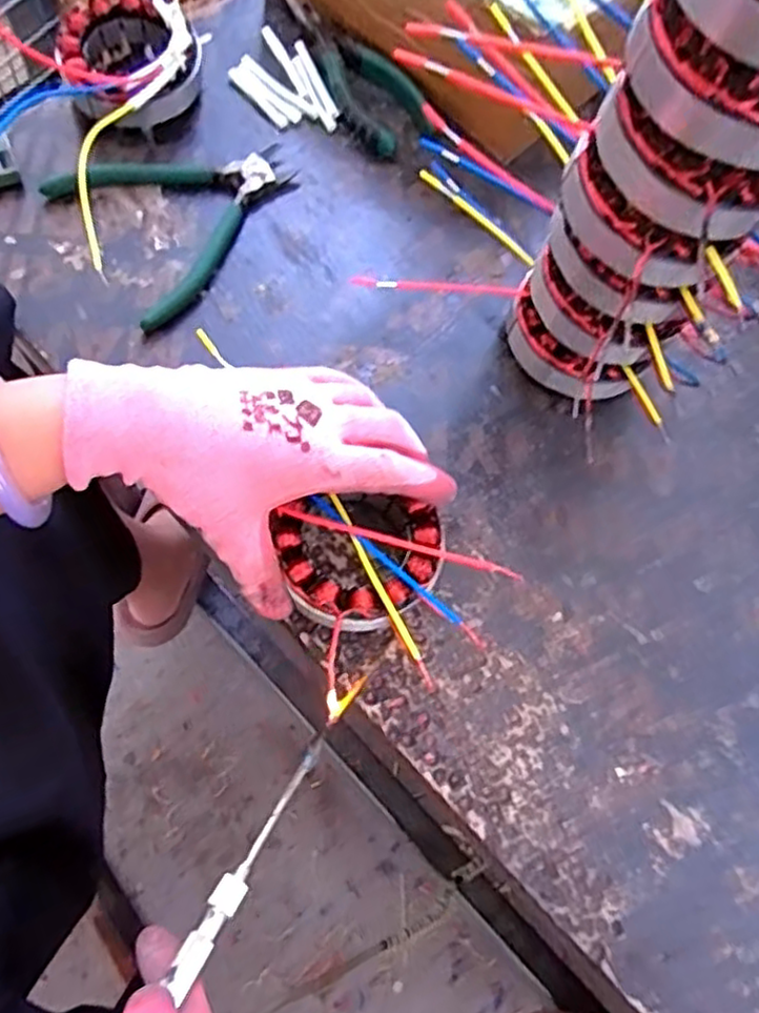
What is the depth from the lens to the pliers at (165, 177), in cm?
44.3
